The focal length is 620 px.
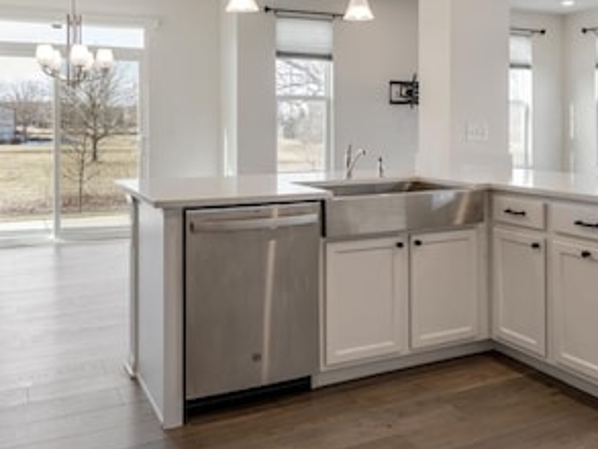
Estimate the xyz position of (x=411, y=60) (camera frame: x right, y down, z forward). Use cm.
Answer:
(141, -206, 754)

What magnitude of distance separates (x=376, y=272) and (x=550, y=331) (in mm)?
853

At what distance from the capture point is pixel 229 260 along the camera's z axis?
2.68 meters

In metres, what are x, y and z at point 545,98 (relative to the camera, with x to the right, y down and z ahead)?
(3.50, -1.79, 8.59)

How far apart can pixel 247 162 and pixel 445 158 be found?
10.7 feet

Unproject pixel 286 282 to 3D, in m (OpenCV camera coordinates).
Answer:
(-0.05, 0.24, 2.81)

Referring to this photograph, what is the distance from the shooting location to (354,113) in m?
7.30

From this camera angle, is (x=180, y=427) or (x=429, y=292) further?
(x=429, y=292)

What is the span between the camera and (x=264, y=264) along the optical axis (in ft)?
9.05

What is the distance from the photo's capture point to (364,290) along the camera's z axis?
3.02 meters

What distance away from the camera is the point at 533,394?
295cm

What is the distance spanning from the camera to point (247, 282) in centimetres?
274

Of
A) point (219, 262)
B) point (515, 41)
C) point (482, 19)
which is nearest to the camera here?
point (219, 262)

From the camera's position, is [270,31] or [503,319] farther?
[270,31]

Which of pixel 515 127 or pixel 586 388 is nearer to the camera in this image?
pixel 586 388

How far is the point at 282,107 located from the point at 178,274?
468 centimetres

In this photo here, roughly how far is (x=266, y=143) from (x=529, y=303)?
419cm

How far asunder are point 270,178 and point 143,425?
4.43ft

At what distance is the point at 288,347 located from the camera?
288 centimetres

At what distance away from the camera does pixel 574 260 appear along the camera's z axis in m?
2.82

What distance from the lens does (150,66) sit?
21.9 ft

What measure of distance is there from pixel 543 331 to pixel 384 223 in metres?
0.91

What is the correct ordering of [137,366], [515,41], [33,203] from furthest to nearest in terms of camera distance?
[515,41]
[33,203]
[137,366]
